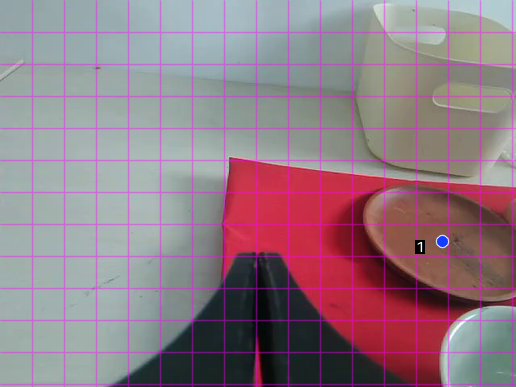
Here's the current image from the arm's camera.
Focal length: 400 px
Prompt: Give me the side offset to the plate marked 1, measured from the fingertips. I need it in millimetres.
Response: 169 millimetres to the right

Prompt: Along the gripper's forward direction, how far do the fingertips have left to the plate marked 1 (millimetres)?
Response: 223 millimetres

